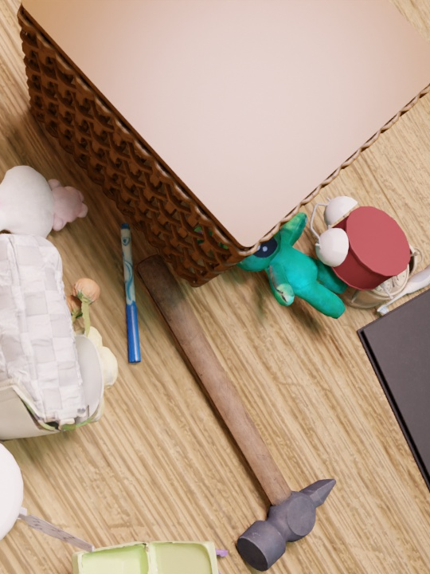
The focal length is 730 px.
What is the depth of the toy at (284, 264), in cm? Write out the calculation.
Edge pixels: (270, 238), (337, 318)
Real size ~ 11.3 cm
Size in pixels = sqrt((337 - 270)**2 + (318 - 238)**2) = 104 px
Depth = focal length * real size / size in pixels = 730 * 11.3 / 104 = 79.3 cm
